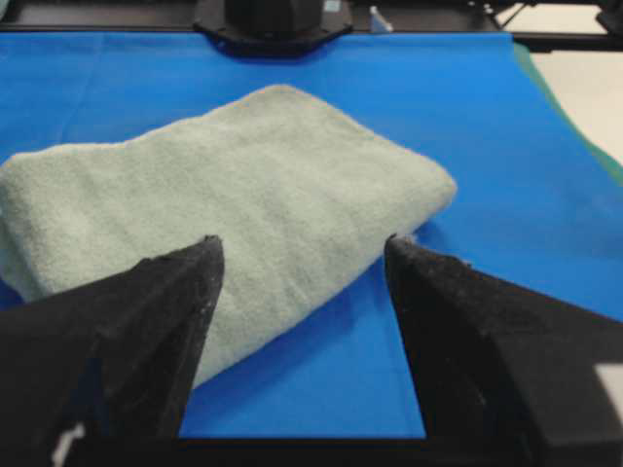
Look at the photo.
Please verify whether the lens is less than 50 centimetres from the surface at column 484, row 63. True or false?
false
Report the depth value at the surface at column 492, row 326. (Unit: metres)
around 0.097 metres
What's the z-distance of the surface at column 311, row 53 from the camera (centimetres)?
around 73.9 centimetres
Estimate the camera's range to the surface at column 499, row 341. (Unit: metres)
around 0.092 metres
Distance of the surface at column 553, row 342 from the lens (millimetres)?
around 91 millimetres
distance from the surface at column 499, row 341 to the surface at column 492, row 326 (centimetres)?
around 0.6 centimetres
